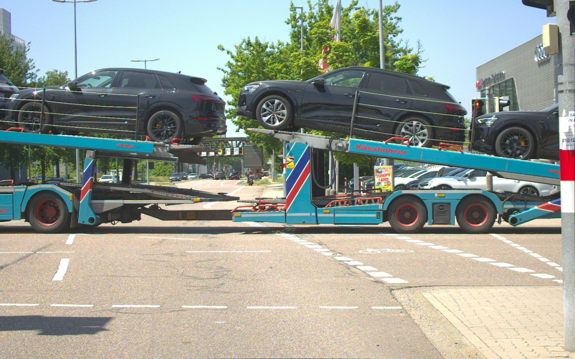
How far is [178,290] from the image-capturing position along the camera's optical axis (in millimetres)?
11821

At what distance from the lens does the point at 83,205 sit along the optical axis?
22.0m

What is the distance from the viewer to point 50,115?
72.4 feet

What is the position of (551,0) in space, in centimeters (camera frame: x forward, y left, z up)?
(806, -209, 137)

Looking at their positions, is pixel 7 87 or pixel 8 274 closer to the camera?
pixel 8 274

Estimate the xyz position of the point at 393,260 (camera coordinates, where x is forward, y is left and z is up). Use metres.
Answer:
(15.29, -1.60, -1.26)

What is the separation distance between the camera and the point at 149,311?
10.2 meters

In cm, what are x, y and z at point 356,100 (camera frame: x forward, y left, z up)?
(2091, -144, 151)

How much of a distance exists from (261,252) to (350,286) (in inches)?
183

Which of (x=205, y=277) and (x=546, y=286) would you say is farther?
(x=205, y=277)

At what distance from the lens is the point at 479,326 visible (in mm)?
9254

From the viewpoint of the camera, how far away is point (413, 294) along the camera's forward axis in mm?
11567

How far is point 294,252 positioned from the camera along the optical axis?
54.7 feet

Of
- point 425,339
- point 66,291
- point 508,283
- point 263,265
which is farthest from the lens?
point 263,265

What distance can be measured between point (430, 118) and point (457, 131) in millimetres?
617

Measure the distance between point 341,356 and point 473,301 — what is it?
3.14m

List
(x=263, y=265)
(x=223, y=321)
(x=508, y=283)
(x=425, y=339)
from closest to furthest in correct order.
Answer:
(x=425, y=339)
(x=223, y=321)
(x=508, y=283)
(x=263, y=265)

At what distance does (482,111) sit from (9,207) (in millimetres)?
10154

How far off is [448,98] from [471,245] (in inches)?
159

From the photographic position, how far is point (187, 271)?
13.9 metres

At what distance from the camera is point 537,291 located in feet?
38.3

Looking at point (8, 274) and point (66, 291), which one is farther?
point (8, 274)

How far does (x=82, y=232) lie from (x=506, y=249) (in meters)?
9.23
